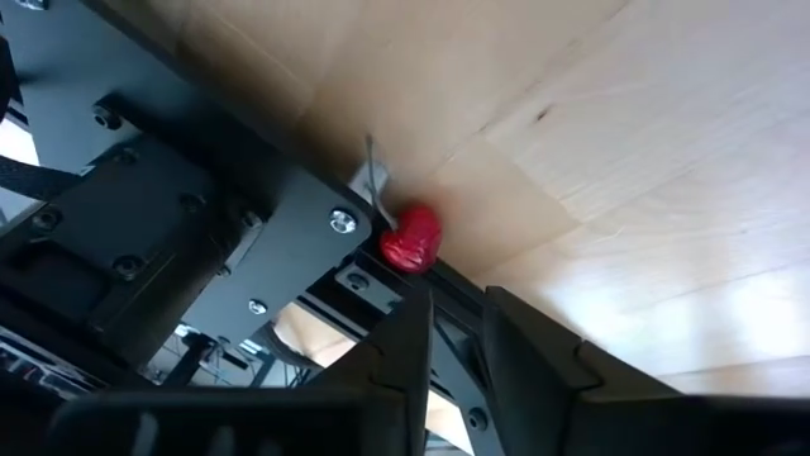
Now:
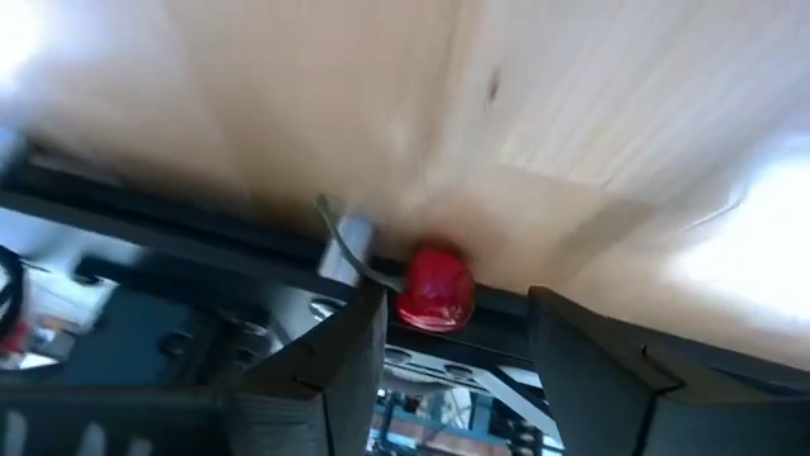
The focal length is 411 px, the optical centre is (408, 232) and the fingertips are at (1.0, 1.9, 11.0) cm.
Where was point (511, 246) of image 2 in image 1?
[474, 227]
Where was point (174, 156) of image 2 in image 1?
[265, 55]
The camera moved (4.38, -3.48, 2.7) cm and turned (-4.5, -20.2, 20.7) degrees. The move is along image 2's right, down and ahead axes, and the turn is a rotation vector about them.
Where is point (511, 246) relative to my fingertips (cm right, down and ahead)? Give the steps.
Match in image 1: (474, 227)
Lens distortion: small
With the camera's turn undone = (474, 227) rotated by (4.5, 20.2, -20.7) degrees = (623, 138)
Disparity in x = 623 - 511 = 112 px
Pixels from centre = 623 - 408 = 215 px
Depth = (focal length × move right - pixels from centre × move ahead) / disparity = (411 × 4.38 - 215 × 2.7) / 112 = (1800.18 - 580.5) / 112 = 1219.68 / 112 = 10.9 cm
Right of the camera = (x - centre x) × depth / focal length = (511 - 408) × 10.9 / 411 = 2.7 cm
Down from the camera = (y - centre y) × depth / focal length = (246 - 232) × 10.9 / 411 = 0.4 cm
From the fingertips = (right, down, depth) - fingertips = (2.7, 0.4, 10.9) - (1.0, 1.9, 11.0) = (1.7, -1.5, -0.1) cm
Is that point where the fingertips would close? maybe
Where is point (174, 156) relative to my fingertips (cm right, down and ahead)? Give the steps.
Match in image 1: (265, 55)
Lens distortion: small
With the camera's turn undone = (265, 55) rotated by (4.5, 20.2, -20.7) degrees = (355, 67)
Disparity in x = 355 - 174 = 181 px
Pixels from centre = 355 - 408 = -53 px
Depth = (focal length × move right - pixels from centre × move ahead) / disparity = (411 × 4.38 - (-53) × 2.7) / 181 = (1800.18 - (-143.1)) / 181 = 1943.28 / 181 = 10.7 cm
Right of the camera = (x - centre x) × depth / focal length = (174 - 408) × 10.7 / 411 = -6.1 cm
Down from the camera = (y - centre y) × depth / focal length = (156 - 232) × 10.7 / 411 = -2.0 cm
From the fingertips = (right, down, depth) - fingertips = (-6.1, -2.0, 10.7) - (1.0, 1.9, 11.0) = (-7.1, -3.9, -0.3) cm
Is that point where the fingertips would close? no
